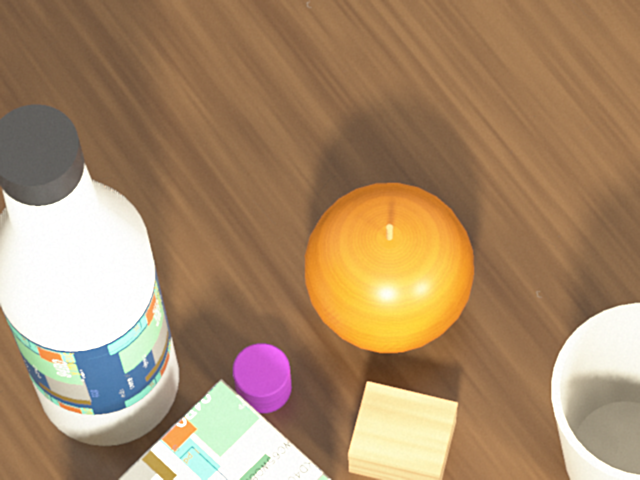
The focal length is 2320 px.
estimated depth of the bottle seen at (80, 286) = 829 mm
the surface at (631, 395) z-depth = 964 mm
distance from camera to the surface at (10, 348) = 989 mm
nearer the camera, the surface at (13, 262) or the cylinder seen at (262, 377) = The surface at (13, 262)
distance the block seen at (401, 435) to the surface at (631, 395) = 100 mm
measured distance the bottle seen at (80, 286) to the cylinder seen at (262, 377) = 149 mm
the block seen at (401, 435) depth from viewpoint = 943 mm
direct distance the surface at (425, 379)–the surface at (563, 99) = 145 mm
